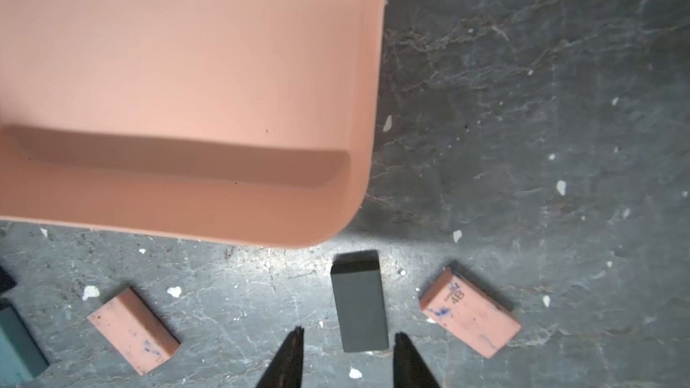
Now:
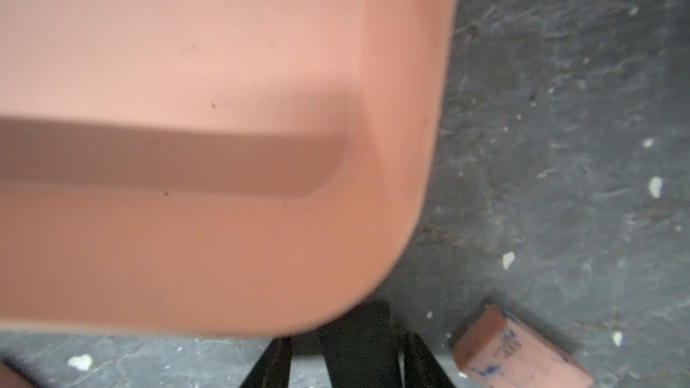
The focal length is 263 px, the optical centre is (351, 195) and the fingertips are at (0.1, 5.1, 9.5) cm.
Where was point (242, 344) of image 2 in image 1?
[276, 286]
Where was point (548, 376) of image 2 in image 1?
[485, 320]
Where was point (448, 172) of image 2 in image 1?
[412, 174]
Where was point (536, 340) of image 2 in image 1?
[476, 292]
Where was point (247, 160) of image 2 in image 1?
[285, 164]
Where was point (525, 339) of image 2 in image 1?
[467, 290]
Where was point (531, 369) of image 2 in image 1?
[472, 313]
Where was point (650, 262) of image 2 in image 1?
[565, 242]
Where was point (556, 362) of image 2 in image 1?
[490, 309]
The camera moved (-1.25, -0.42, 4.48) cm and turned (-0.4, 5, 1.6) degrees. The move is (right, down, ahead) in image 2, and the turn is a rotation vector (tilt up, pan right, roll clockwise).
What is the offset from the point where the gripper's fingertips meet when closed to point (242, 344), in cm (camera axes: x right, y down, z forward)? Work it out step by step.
Same point in image 1: (276, 286)
Lens distortion: small
With the camera's turn undone = (276, 286) rotated by (0.4, -5, -1.6) degrees = (253, 289)
Disparity in y = 289 - 344 = -55 px
Pixels from centre = 289 - 195 = 94 px
Depth = (focal length × move down - pixels from centre × move ahead) / disparity = (263 × (-0.42) - 94 × 4.48) / (-55) = (-110.46 - 421.12) / (-55) = -531.58 / (-55) = 9.7 cm
Right of the camera ≈ -4.0 cm
Down from the camera ≈ 5.1 cm
From the fingertips = (right, down, depth) - fingertips = (-4.0, 5.1, 9.7) - (0.1, 5.1, 9.5) = (-4.1, 0.0, 0.2) cm
Between the fingers? maybe
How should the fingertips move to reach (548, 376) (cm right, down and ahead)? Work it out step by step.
Same point in image 1: (485, 320)
Lens distortion: small
With the camera's turn undone = (485, 320) rotated by (0.4, -5, -1.6) degrees = (460, 310)
Disparity in x = 460 - 548 = -88 px
Pixels from centre = 460 - 351 = 109 px
Depth = (focal length × move right - pixels from centre × move ahead) / disparity = (263 × (-1.25) - 109 × 4.48) / (-88) = (-328.75 - 488.32) / (-88) = -817.07 / (-88) = 9.3 cm
Right of the camera ≈ 7.0 cm
Down from the camera ≈ 6.0 cm
From the fingertips = (right, down, depth) - fingertips = (7.0, 6.0, 9.3) - (0.1, 5.1, 9.5) = (6.9, 0.9, -0.2) cm
Between the fingers? no
